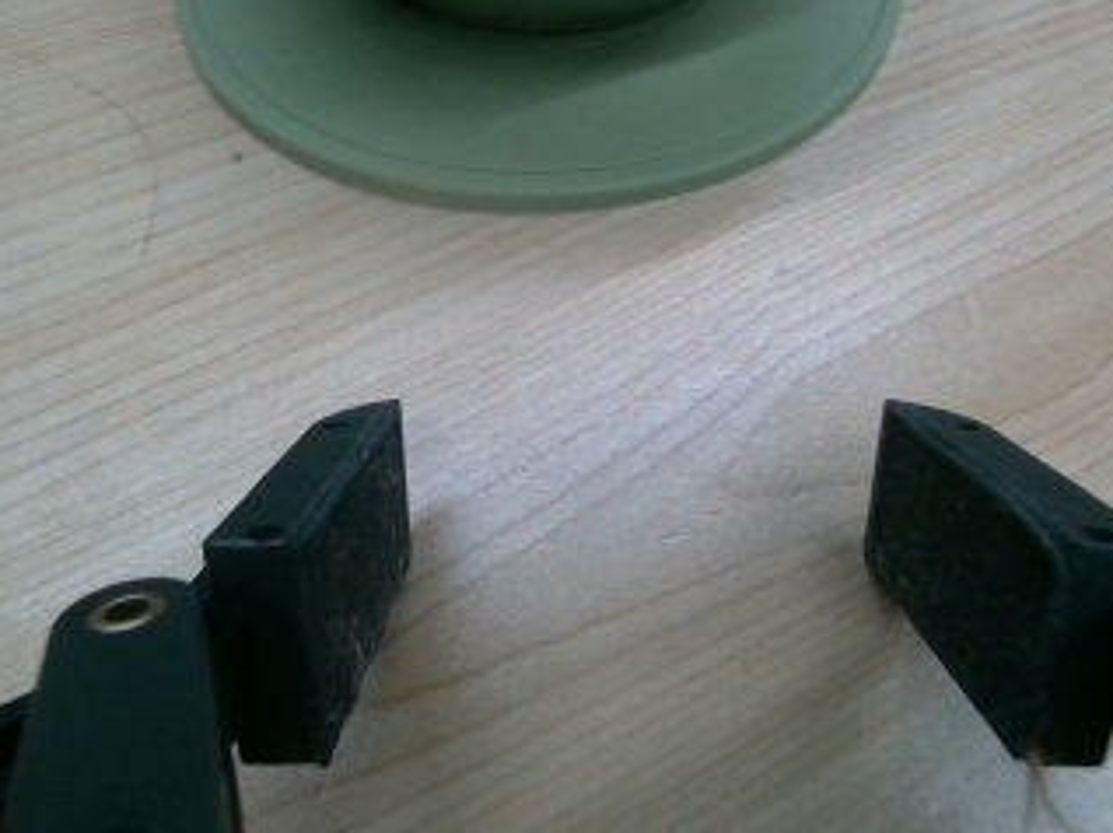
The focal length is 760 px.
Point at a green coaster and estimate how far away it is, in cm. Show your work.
Position in the image: (453, 113)
Edges: (222, 101), (852, 101)
Apparent span = 852 - 222 = 630 px
Real span ~ 12.3 cm
Depth = focal length * real span / apparent span = 760 * 12.3 / 630 = 14.8 cm
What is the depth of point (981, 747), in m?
0.095
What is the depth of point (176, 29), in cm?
16.4
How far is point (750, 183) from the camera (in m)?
0.141
